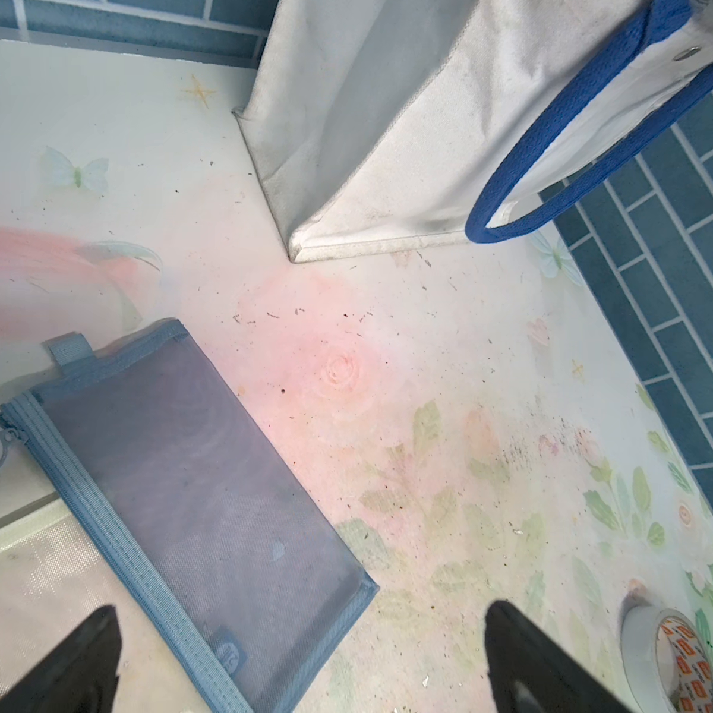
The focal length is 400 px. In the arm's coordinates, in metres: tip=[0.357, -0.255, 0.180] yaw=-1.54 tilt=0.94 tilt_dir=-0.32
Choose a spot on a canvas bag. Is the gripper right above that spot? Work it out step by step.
Canvas bag: at (420, 110)
Going straight down, the gripper lands at: (181, 579)
Error right in the image ~ 0.090 m
Error up in the image ~ 0.246 m
Image right, in the arm's axes = (cos(yaw), sin(yaw)) = (cos(-1.54), sin(-1.54)) = (0.031, -1.000)
Image up, in the arm's axes = (-sin(yaw), cos(yaw)) = (1.000, 0.031)
Move = error right * image right + error up * image up = 0.090 * (0.031, -1.000) + 0.246 * (1.000, 0.031) = (0.249, -0.082) m
New position = tip + move = (0.357, -0.255) + (0.249, -0.082) = (0.606, -0.337) m
Length of the move = sqrt(0.249**2 + (-0.082)**2) = 0.262 m
Lined up (within 0.02 m)? 0.262 >= 0.02, so no
